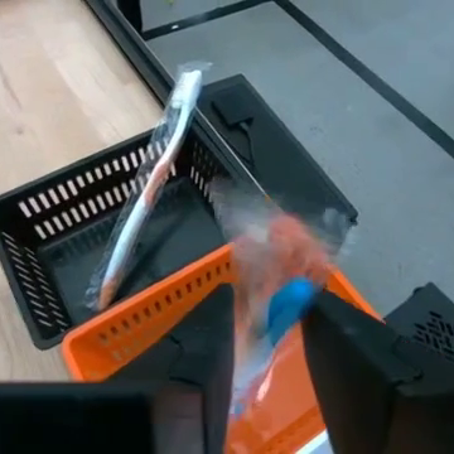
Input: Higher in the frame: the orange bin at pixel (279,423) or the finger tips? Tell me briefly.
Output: The finger tips are higher in the frame.
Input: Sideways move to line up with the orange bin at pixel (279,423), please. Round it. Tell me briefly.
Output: 0.02 m right, approximately.
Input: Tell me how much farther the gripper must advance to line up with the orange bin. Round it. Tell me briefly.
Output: Roughly 0.09 m.
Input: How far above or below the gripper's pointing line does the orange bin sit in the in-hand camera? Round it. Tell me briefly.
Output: Go 0.14 m down.
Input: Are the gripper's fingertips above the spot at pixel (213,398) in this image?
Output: Yes.
